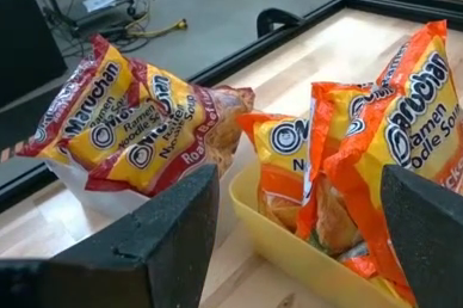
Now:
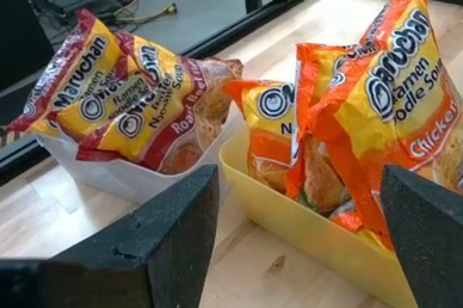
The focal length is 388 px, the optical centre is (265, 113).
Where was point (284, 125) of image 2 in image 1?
[296, 161]
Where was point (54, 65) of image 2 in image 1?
[67, 90]
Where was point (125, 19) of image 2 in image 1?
[136, 33]
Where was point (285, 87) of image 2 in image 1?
[298, 123]
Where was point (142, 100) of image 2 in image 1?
[154, 131]
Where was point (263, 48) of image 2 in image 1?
[273, 73]
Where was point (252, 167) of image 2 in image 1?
[262, 202]
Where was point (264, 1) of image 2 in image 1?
[276, 25]
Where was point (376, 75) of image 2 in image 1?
[394, 122]
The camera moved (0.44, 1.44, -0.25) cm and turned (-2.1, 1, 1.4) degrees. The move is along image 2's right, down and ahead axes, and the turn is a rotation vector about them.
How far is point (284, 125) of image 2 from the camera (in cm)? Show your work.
Match in image 1: (296, 161)
Lens distortion: small
Corrected for the turn = (296, 161) rotated by (2.1, -1, -1.4) degrees = (290, 146)
Parallax in y = 146 - 125 = 21 px
Pixels from centre = 146 - 113 = 33 px
Depth = (focal length * move down - pixels from centre * move ahead) / parallax = (388 * 1.44 - 33 * (-0.25)) / 21 = (558.72 - (-8.25)) / 21 = 566.97 / 21 = 27.0 cm
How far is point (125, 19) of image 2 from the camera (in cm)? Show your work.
Match in image 1: (136, 33)
Lens distortion: small
Corrected for the turn = (136, 33) rotated by (2.1, -1, -1.4) degrees = (125, 21)
Parallax in y = 21 - 19 = 2 px, too small to triangulate
Depth: about 285.5 cm
